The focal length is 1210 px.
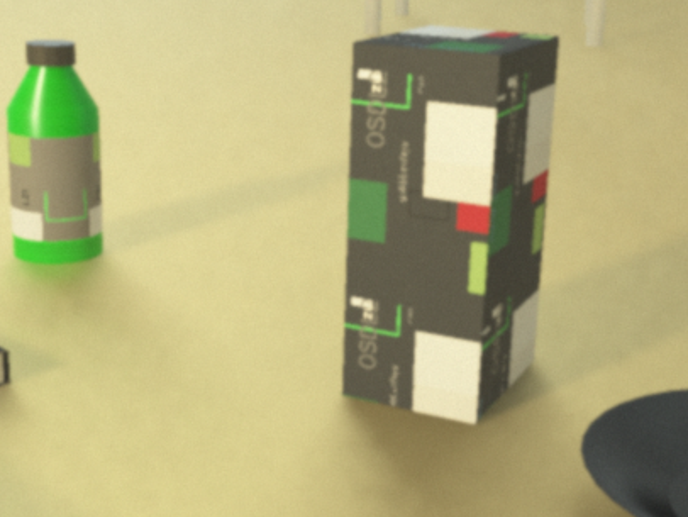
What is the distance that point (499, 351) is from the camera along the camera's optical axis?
1.836 feet

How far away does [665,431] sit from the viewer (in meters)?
0.511

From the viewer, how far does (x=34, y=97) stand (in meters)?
0.734

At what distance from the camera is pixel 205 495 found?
473 millimetres

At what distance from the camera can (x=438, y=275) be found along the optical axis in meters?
0.533

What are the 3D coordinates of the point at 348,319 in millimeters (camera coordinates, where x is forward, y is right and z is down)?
(558, 2, 28)

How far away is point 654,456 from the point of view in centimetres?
49.6

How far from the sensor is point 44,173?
0.740 m

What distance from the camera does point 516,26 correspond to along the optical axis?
7.574 feet

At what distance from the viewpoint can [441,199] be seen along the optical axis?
0.523 metres
